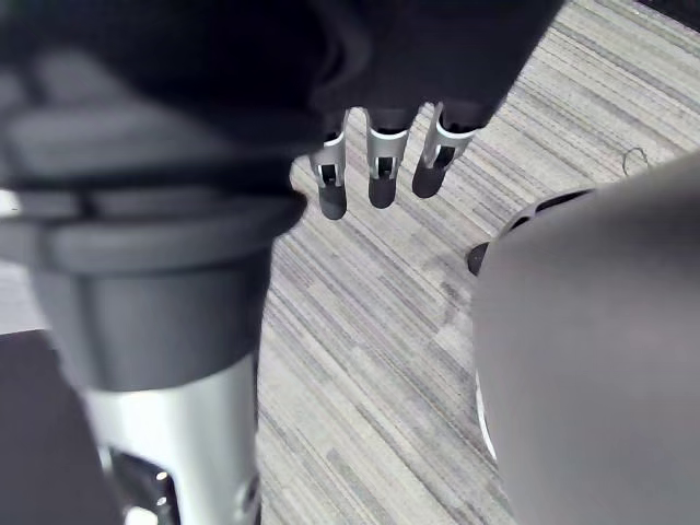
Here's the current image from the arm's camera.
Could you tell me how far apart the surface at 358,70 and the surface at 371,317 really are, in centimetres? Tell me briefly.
Straight-line distance, the surface at 358,70 to the surface at 371,317: 63.7 centimetres.
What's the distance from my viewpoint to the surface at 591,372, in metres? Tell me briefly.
The z-distance from the camera to the surface at 591,372 is 0.139 metres.
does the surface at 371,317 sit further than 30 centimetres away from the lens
yep
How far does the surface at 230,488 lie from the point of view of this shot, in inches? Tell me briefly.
Relative to the camera, the surface at 230,488 sits at a depth of 2.8 inches.
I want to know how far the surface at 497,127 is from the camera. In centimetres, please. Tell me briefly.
From the viewpoint of this photo, the surface at 497,127 is 59.5 centimetres away.
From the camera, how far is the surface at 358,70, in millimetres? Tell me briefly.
Along the camera's viewing axis, the surface at 358,70 is 68 millimetres out.
